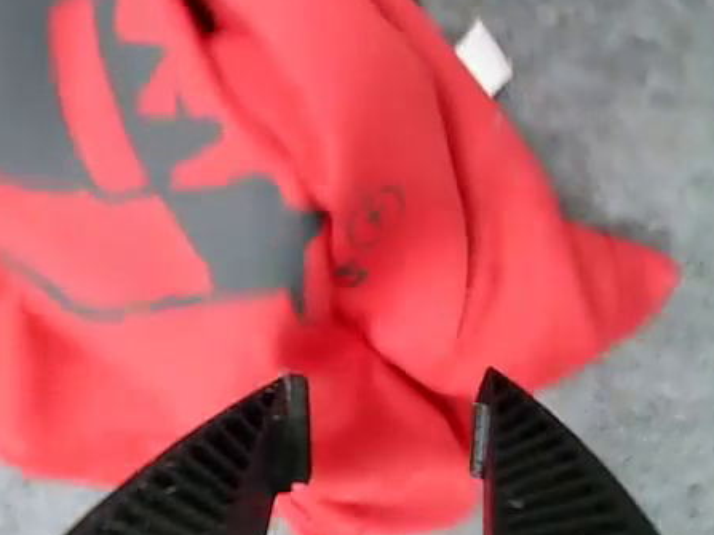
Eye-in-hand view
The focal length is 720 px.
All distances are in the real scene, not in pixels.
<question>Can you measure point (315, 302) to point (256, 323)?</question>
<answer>about 16 millimeters</answer>
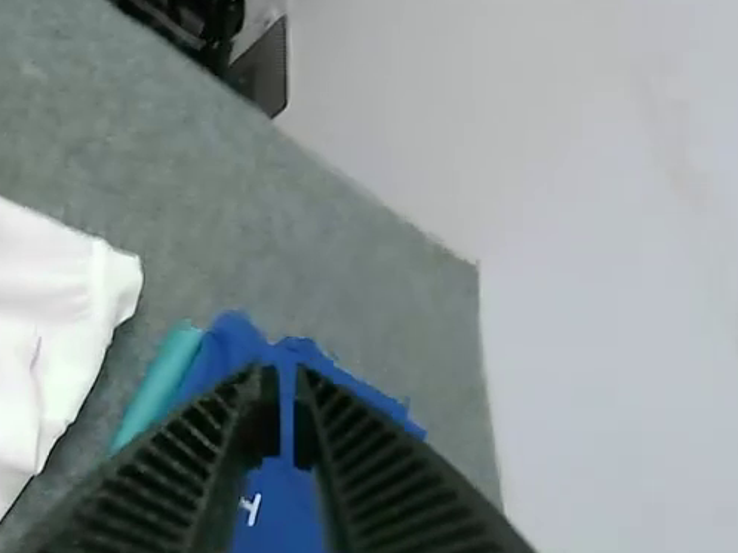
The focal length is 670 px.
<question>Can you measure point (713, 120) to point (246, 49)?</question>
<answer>about 1303 millimeters</answer>
